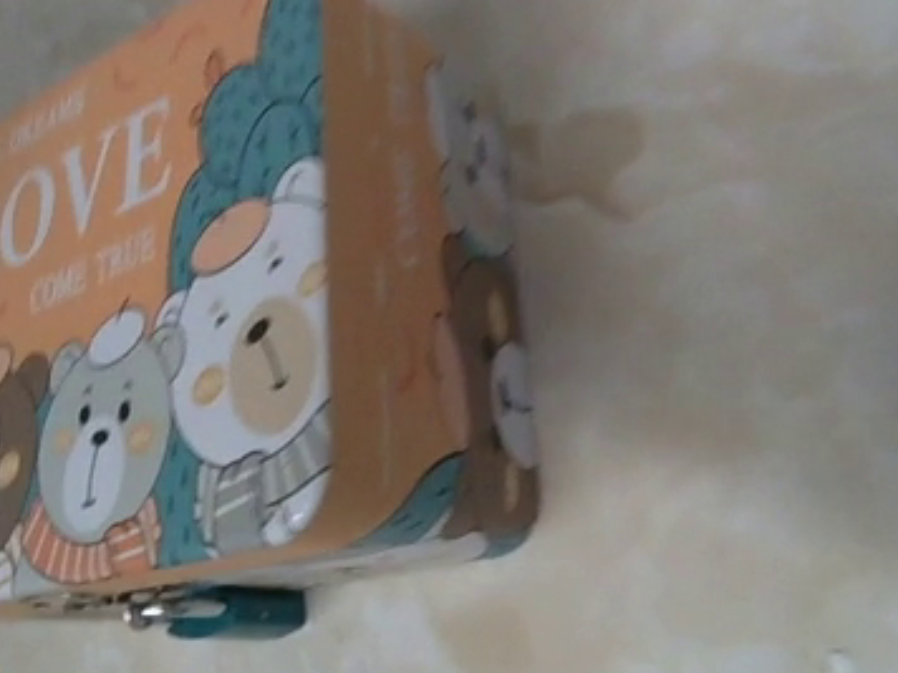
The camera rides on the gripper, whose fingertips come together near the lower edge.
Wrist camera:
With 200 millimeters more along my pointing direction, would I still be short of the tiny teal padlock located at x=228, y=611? No
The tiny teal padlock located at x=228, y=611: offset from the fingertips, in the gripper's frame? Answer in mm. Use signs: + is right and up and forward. -59, -102, 110
